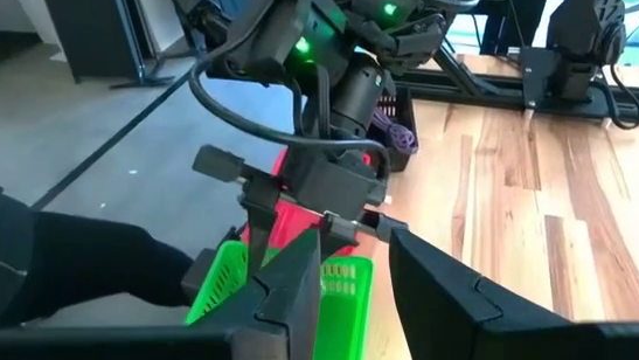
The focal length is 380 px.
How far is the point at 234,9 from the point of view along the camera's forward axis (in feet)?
10.190

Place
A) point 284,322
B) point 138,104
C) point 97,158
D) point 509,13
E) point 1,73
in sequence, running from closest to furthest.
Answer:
1. point 284,322
2. point 509,13
3. point 97,158
4. point 138,104
5. point 1,73

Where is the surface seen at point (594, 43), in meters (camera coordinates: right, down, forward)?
(0.367, -0.182, 0.496)

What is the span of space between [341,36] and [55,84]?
3095 mm

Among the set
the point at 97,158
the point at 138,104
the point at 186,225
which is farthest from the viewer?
the point at 138,104

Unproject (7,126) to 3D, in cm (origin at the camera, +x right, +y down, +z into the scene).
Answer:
(-189.9, -32.4, 229.8)

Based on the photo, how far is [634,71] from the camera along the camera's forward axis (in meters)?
0.640

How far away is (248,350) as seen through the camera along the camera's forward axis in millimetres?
39

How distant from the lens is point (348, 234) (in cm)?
29.3

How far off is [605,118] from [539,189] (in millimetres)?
189

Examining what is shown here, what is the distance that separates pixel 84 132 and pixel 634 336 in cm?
258.0

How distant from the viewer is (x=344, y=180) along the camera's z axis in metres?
0.255

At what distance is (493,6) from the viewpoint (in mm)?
862

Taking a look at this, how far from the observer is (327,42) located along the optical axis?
26.7 centimetres

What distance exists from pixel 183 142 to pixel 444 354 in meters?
2.119

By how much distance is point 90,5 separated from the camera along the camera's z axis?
2.323 metres

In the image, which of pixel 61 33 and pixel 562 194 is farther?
pixel 61 33

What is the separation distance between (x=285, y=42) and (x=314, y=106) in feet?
0.193

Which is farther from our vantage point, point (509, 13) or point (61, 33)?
point (61, 33)

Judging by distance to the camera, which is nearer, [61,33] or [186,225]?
[186,225]

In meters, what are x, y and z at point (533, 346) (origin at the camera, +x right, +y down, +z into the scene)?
(0.025, 0.020, 0.045)

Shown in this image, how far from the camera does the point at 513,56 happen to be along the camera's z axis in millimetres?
711

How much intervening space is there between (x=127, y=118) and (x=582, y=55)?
2311 millimetres
